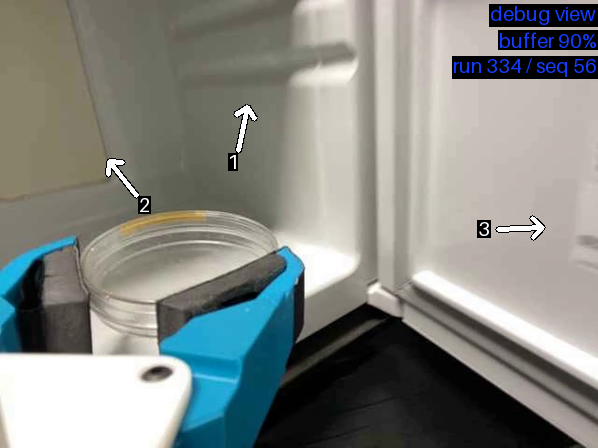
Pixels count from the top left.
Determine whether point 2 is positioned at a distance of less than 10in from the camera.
no

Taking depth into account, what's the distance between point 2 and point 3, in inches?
16.4in

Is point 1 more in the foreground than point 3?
no

